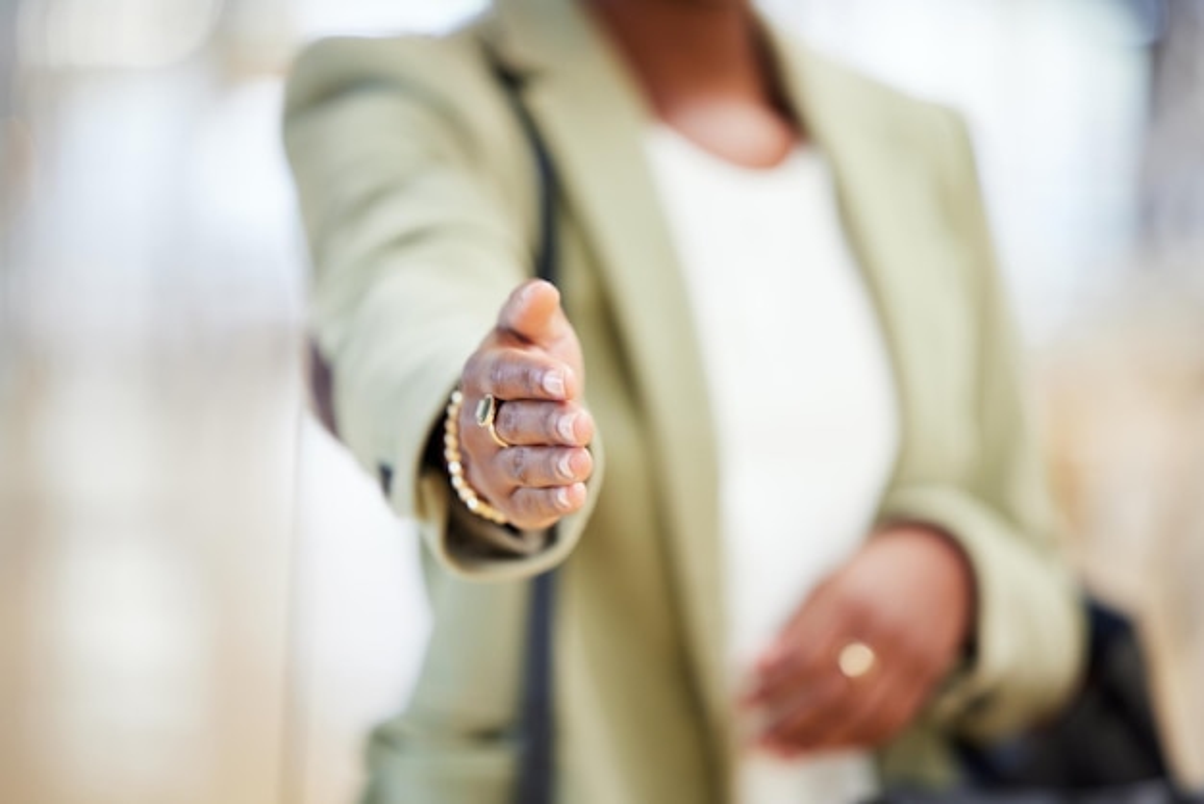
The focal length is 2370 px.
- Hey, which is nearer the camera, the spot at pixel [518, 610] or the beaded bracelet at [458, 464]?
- the beaded bracelet at [458, 464]
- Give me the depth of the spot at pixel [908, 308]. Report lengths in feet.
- 4.4 feet
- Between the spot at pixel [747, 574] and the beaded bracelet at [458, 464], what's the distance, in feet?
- 1.2 feet
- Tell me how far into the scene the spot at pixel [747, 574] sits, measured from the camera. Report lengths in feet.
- 4.2 feet
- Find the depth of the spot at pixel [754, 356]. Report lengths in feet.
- 4.2 feet
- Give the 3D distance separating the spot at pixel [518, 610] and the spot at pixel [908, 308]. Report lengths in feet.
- 1.0 feet
